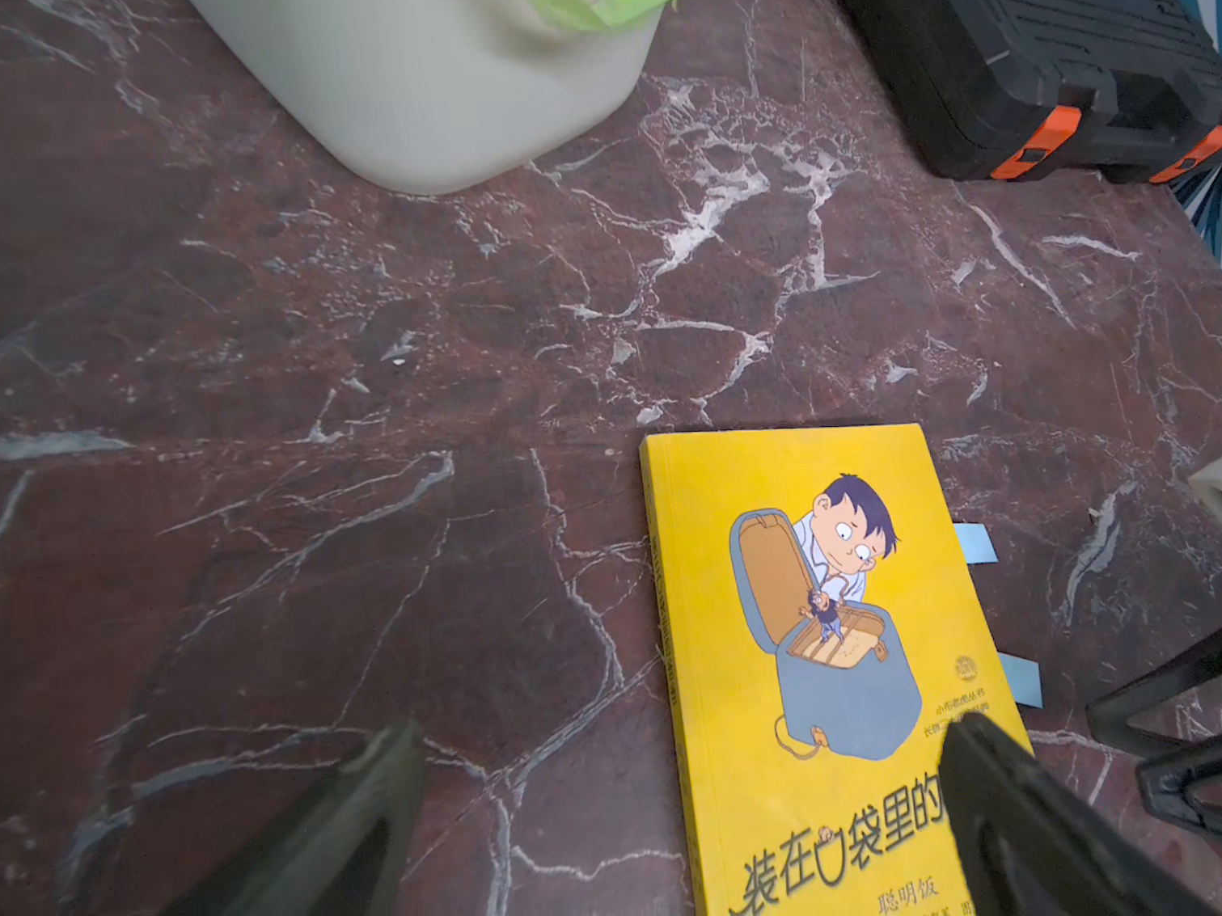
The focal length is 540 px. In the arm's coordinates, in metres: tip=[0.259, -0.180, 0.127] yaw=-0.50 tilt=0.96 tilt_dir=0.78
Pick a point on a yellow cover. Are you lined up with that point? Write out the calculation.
Yellow cover: at (815, 711)
Spot straight below the gripper: (559, 719)
Gap right in the image ≈ 0.096 m
Gap up in the image ≈ 0.001 m
Image right, in the arm's axes = (cos(yaw), sin(yaw)) = (cos(-0.50), sin(-0.50)) = (0.878, -0.479)
Image up, in the arm's axes = (-sin(yaw), cos(yaw)) = (0.479, 0.878)
Move = gap right * image right + gap up * image up = 0.096 * (0.878, -0.479) + 0.001 * (0.479, 0.878) = (0.085, -0.045) m
Goal = tip + move = (0.259, -0.180) + (0.085, -0.045) = (0.344, -0.225) m
Distance to move = sqrt(0.085^2 + (-0.045)^2) = 0.096 m
Lined up (within 0.02 m)? 0.096 >= 0.02, so no
